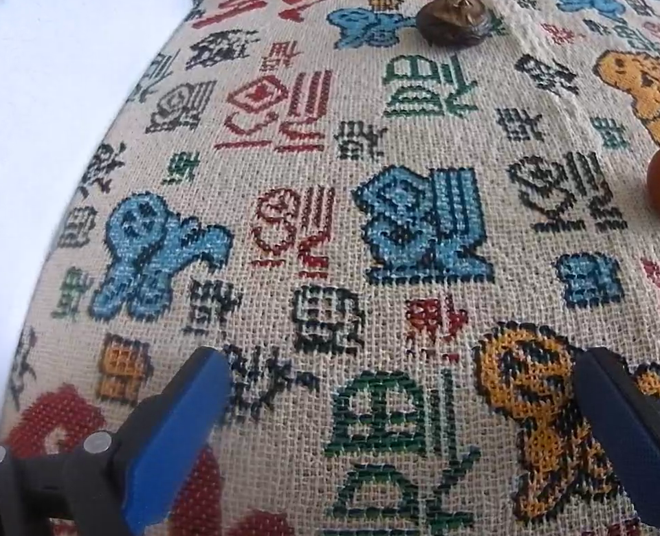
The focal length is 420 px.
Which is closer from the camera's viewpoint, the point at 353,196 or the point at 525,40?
the point at 353,196

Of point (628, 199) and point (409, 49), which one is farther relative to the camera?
point (409, 49)

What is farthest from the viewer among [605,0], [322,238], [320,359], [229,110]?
[605,0]

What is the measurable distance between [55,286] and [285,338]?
104 millimetres

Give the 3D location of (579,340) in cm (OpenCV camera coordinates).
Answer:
(7.2, 2.3, 10.8)

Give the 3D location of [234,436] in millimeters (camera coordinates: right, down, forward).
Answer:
(-28, 47, 111)

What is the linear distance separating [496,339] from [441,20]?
16.2 cm

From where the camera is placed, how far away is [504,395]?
0.105m

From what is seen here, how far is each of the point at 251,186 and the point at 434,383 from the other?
98 mm

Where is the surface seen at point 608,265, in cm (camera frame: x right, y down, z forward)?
(9.1, 0.1, 11.8)

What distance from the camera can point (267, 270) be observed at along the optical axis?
139 mm

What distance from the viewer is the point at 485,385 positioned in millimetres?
108

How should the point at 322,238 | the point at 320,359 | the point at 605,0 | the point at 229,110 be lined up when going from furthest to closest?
the point at 605,0 > the point at 229,110 > the point at 322,238 > the point at 320,359

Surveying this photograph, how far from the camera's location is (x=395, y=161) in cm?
15.7

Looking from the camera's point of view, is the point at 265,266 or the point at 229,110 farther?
the point at 229,110

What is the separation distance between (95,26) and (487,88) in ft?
0.669

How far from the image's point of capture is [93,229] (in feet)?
0.532

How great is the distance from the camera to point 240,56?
0.720 feet

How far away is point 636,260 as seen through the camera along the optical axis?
0.383 ft

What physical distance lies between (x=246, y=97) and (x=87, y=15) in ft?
0.329

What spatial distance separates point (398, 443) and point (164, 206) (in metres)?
0.123

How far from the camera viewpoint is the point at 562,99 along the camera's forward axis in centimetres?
16.3

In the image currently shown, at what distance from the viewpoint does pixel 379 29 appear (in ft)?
0.714
